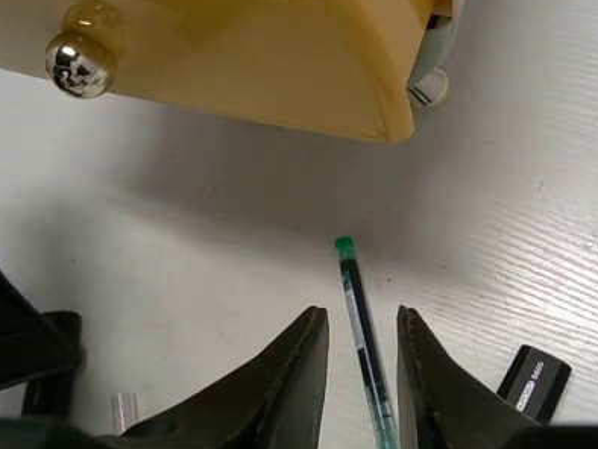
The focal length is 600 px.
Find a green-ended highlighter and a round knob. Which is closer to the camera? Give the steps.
Green-ended highlighter: at (377, 390), depth ≈ 28.0 cm
Round knob: at (79, 65), depth ≈ 19.7 cm
Compare the depths: 19.7 < 28.0
Closer to the camera: round knob
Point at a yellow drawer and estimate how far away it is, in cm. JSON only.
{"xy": [275, 3], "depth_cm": 15.0}
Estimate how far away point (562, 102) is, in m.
0.298
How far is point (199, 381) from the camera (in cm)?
31.3
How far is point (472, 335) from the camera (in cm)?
27.9
